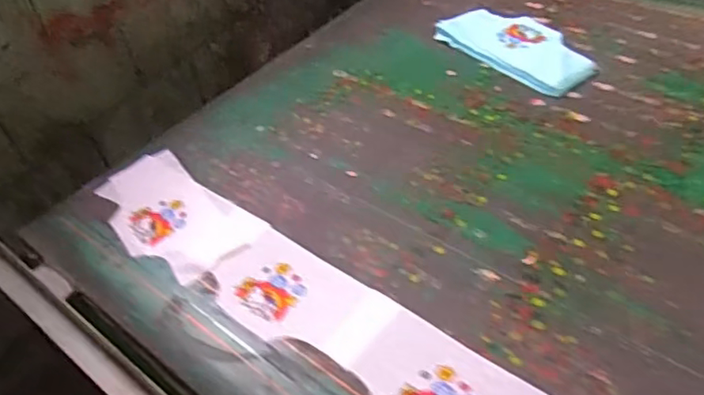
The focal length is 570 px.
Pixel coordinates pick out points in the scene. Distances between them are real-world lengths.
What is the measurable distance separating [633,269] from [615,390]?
172 mm

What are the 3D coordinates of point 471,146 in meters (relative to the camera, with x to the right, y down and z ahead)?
(0.182, -0.078, 0.875)

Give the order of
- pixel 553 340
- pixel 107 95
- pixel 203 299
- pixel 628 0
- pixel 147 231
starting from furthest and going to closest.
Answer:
pixel 107 95 > pixel 628 0 > pixel 147 231 > pixel 203 299 > pixel 553 340

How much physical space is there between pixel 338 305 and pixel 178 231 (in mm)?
268

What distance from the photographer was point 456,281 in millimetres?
714

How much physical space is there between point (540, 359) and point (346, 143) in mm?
438

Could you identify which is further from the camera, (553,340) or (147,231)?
(147,231)

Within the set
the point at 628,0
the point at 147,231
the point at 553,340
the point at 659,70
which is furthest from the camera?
the point at 628,0

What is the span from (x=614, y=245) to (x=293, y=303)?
0.42 metres

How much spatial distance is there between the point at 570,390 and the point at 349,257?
11.89 inches

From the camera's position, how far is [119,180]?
897 millimetres

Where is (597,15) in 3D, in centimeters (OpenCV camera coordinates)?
(47.8, -35.5, 111.5)

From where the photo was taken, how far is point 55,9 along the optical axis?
4.479ft

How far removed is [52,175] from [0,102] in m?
0.23

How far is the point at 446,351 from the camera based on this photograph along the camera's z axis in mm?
650

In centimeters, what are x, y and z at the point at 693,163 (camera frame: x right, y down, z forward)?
(48.4, -4.9, 81.4)

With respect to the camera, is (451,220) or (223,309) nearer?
(223,309)

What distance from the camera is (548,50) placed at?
1.01 meters

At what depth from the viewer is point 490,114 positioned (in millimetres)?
931

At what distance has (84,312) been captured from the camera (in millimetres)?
731

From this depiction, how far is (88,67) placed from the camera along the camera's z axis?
1.48 m

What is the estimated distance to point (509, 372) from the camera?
62.9 centimetres

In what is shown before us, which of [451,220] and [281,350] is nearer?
[281,350]
